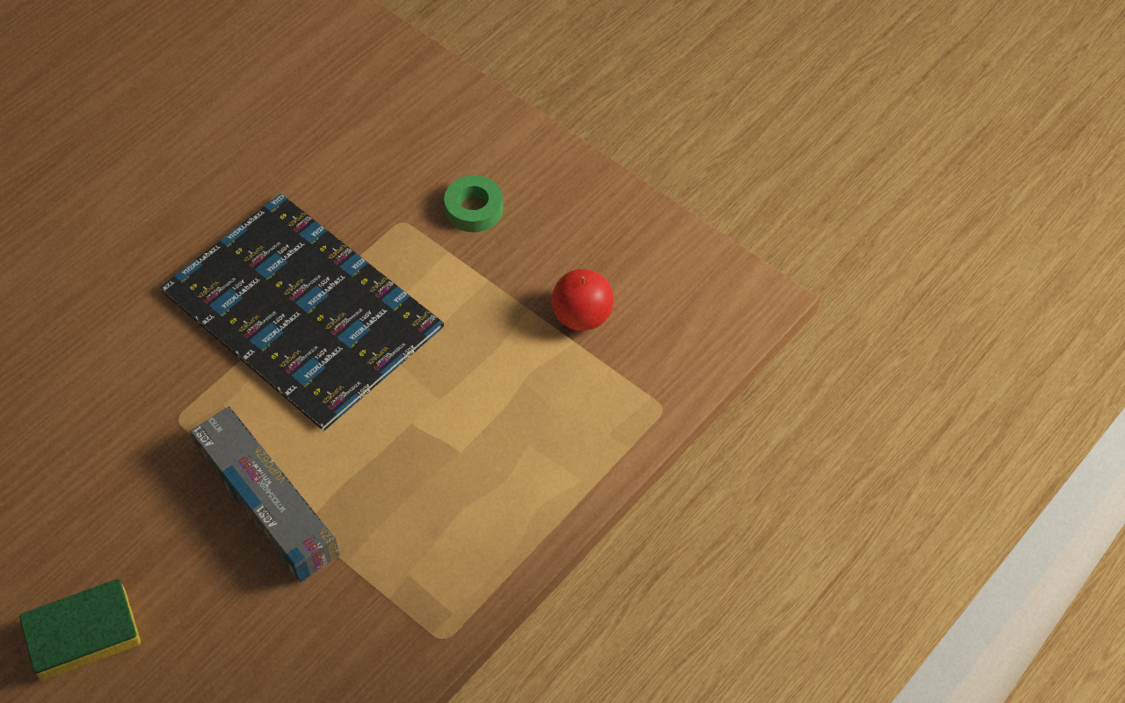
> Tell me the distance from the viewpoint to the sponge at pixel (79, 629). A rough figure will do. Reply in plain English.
Along the camera's viewing axis, the sponge at pixel (79, 629) is 1.4 m out.
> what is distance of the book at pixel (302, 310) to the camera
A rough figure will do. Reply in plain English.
From the viewpoint of this photo, the book at pixel (302, 310) is 1.6 m away.
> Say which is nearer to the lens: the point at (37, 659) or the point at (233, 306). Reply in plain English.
The point at (37, 659) and the point at (233, 306) differ in depth, and the closer of them is the point at (37, 659).
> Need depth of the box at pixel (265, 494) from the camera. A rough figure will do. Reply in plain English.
The box at pixel (265, 494) lies at roughly 1.5 m from the camera.
